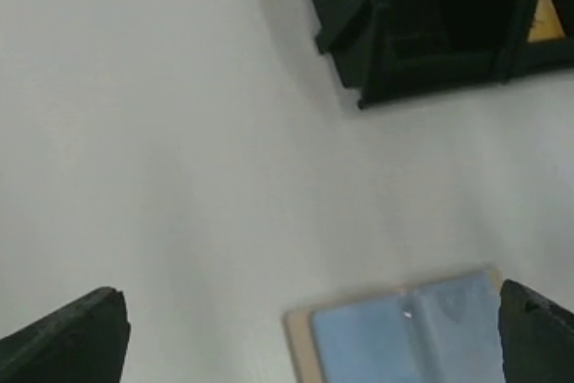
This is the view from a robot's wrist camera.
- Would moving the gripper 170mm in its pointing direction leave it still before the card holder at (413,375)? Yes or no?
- no
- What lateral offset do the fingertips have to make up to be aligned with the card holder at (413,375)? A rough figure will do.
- The TCP must translate sideways to align with the card holder at (413,375), by 63mm right.
